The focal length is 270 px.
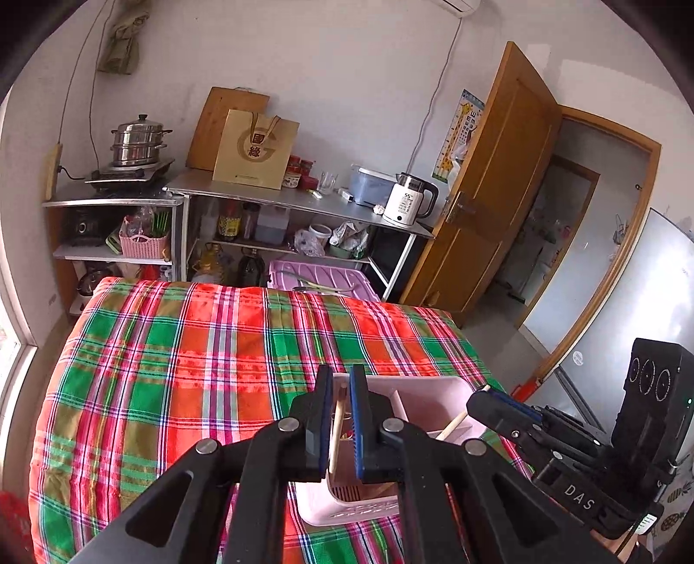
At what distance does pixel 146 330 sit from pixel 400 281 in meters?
1.280

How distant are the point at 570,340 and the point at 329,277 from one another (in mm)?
1463

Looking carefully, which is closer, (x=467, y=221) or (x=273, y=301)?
(x=273, y=301)

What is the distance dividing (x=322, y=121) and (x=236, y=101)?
46.1cm

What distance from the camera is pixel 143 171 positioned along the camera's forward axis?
0.701m

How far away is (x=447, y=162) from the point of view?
4.854ft

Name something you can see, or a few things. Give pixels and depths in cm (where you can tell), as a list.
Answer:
- plaid tablecloth (195, 373): 29.6 cm
- wooden door (490, 195): 122.8 cm
- purple bin lid (321, 280): 133.9 cm
- kettle (410, 204): 109.6 cm
- pink utensil basket (438, 404): 24.6 cm
- steamer pot (139, 141)

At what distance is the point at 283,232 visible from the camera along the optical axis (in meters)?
1.326

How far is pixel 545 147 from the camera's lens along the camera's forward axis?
3.752ft

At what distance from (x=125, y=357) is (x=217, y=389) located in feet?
0.468

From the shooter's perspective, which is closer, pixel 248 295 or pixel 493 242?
pixel 248 295

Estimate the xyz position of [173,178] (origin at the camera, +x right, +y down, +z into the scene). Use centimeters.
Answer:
(-73.3, -53.9, 88.4)

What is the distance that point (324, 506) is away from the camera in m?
0.164

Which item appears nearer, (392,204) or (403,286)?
(392,204)

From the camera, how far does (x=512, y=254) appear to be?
10.133ft

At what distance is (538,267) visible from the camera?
10.596 ft

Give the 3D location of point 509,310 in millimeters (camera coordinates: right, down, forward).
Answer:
(2104, 91, 2927)

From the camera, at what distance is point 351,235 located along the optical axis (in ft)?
4.770
